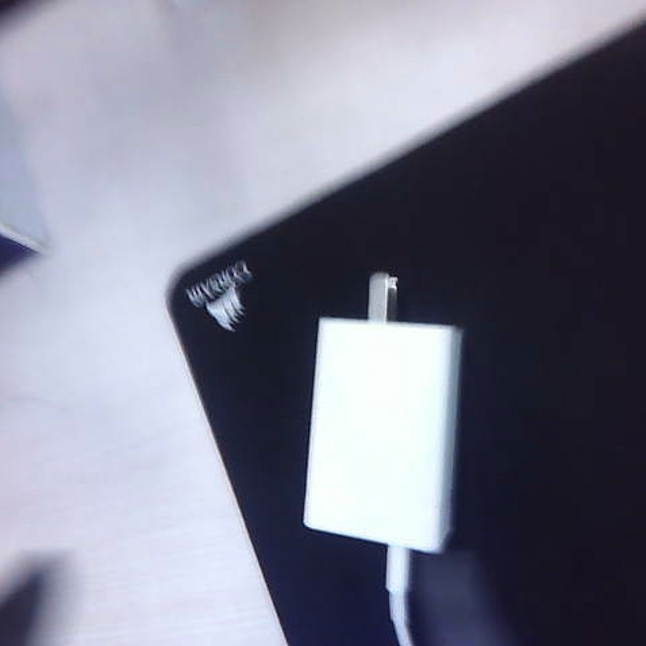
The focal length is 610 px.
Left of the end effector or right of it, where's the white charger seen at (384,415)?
The white charger seen at (384,415)? right.
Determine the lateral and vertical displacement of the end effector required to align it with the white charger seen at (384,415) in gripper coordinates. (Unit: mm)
The gripper should go 31mm right and 48mm down.
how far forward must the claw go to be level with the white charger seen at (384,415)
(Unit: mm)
Close to 91mm.
